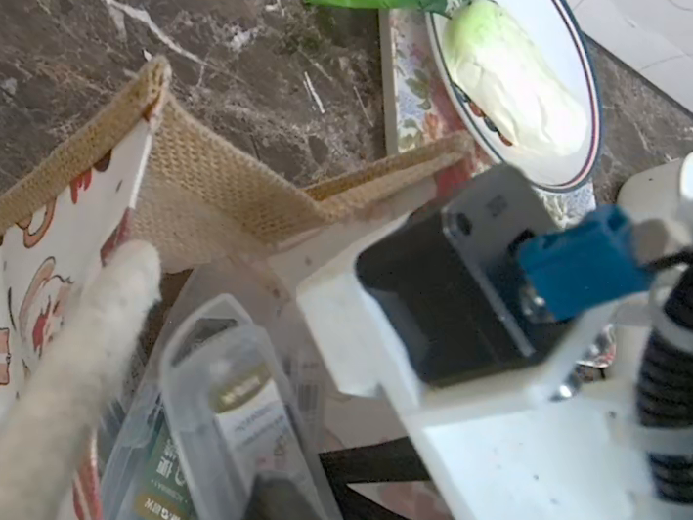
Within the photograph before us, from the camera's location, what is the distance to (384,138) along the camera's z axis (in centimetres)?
46.3

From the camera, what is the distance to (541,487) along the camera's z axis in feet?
0.515

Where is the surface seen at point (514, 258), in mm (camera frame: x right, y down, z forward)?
(30, 0, 144)

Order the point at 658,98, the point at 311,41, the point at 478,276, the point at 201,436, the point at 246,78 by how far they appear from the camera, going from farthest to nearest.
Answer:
the point at 658,98 → the point at 311,41 → the point at 246,78 → the point at 201,436 → the point at 478,276

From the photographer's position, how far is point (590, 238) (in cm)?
13.5

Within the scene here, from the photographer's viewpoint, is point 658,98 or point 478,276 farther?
point 658,98

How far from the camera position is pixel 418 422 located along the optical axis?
14.4 centimetres

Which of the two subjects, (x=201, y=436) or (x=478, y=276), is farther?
(x=201, y=436)

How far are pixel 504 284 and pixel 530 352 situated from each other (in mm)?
12

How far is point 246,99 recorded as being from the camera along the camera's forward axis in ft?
1.260

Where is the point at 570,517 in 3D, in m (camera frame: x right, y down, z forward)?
(0.043, 0.050, 0.160)

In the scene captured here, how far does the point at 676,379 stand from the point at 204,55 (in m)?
0.294

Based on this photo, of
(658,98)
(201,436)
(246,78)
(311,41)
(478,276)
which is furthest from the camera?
(658,98)

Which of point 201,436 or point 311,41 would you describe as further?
point 311,41

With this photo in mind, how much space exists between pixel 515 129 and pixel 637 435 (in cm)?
38.7

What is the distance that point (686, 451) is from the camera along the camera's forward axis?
0.143m

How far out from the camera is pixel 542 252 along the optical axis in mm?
140

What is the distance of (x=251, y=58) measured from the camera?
394 mm

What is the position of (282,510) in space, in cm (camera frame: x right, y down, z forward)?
(-0.8, 3.0, 8.6)

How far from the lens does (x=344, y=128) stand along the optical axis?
43.8 centimetres

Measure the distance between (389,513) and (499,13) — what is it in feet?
1.118

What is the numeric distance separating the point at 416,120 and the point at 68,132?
0.843 ft
